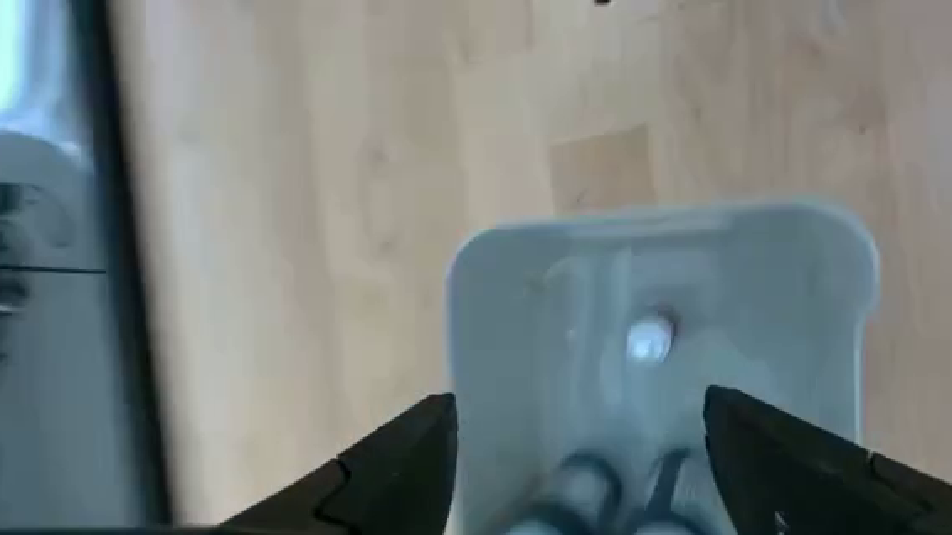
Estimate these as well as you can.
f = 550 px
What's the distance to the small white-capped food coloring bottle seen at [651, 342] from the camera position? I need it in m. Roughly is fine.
0.24
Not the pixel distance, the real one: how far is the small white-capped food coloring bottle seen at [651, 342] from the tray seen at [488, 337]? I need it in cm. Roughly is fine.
7
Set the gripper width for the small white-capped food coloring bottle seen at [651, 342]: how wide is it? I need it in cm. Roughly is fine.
2
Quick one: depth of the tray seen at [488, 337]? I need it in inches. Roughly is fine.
9
